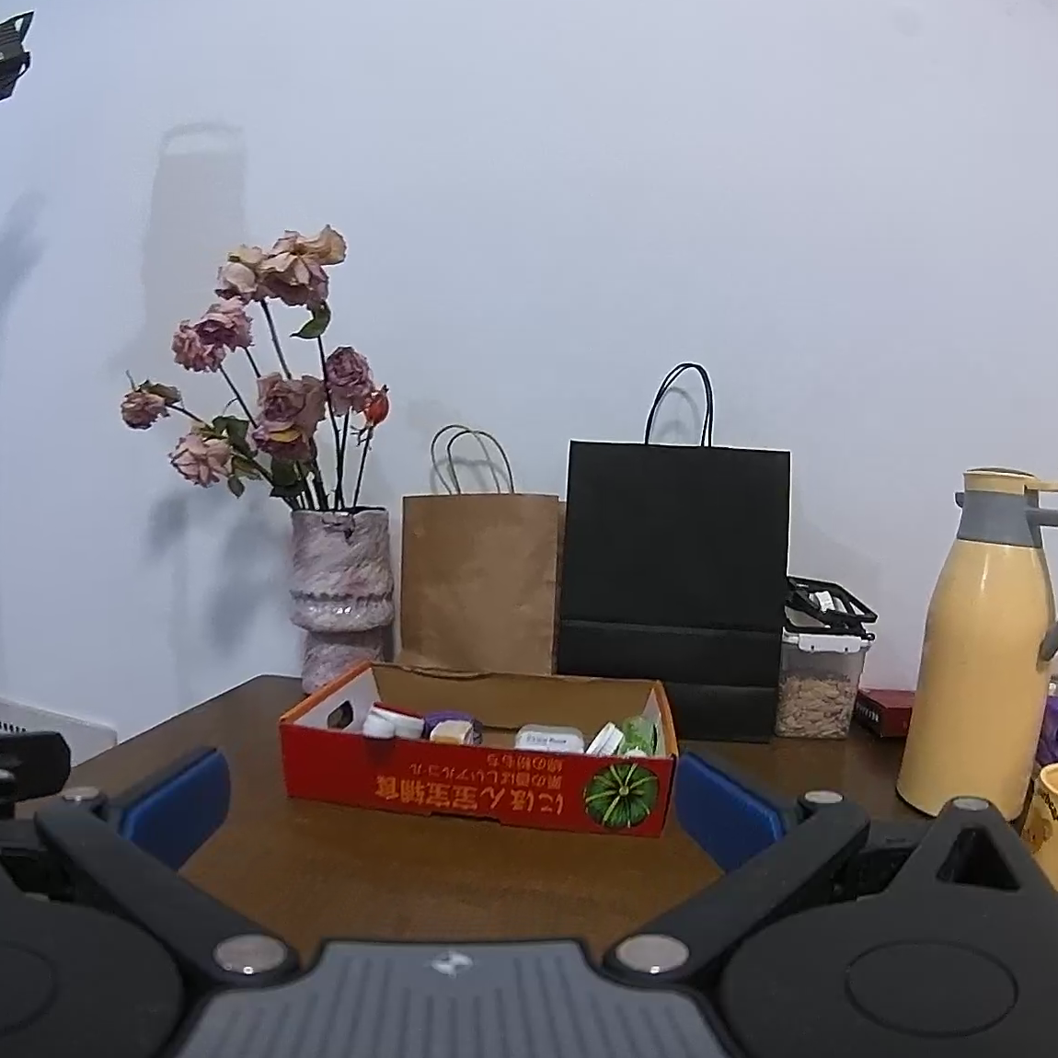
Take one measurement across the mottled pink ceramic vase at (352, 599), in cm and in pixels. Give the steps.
Physical size ≈ 12.4 cm
Opposite edges: (292, 600), (393, 599)
Apparent size = sqrt((393 - 292)^2 + (600 - 599)^2) = 101 px
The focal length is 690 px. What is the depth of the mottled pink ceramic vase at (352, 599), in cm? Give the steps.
Distance from the camera = focal length * physical size / apparent size = 690 * 12.4 / 101 = 84.7 cm
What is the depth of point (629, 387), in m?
0.801
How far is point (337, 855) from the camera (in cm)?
47.0
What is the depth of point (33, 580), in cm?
110.8
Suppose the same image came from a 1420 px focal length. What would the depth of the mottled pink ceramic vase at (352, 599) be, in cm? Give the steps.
Distance from the camera = focal length * physical size / apparent size = 1420 * 12.4 / 101 = 174.3 cm
